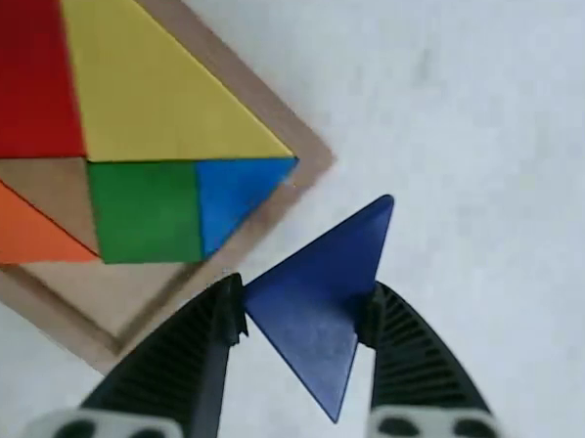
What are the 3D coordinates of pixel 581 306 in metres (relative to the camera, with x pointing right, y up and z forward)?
(0.133, -0.040, 0.209)

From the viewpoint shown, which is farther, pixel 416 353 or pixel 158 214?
pixel 158 214

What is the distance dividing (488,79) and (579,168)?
0.058 metres

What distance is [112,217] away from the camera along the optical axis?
153 mm

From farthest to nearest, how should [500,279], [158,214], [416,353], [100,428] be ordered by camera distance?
[500,279] > [158,214] > [416,353] > [100,428]

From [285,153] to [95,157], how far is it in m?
0.064

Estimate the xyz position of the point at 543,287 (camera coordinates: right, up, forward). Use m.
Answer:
(0.112, -0.031, 0.203)

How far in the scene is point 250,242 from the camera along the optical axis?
167mm

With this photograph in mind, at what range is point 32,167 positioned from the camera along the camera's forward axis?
0.144m

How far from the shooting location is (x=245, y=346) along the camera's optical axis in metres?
0.188

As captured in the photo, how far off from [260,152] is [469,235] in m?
0.097

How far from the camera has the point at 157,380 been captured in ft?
0.285

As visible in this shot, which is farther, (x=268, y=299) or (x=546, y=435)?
(x=546, y=435)

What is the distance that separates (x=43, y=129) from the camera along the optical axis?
141mm

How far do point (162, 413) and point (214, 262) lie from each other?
0.090 m

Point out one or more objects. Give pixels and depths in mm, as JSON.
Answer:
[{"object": "dark blue triangle", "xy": [320, 319], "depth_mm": 129}]

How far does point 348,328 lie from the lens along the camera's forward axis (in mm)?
132

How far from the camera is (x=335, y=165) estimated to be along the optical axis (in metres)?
0.171
